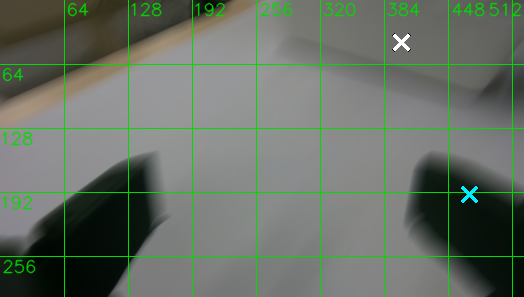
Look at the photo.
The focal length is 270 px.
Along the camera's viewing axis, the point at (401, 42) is 12.0 inches out.
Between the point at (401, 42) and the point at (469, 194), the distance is 11.2 inches.
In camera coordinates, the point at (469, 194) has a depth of 2.9 inches.
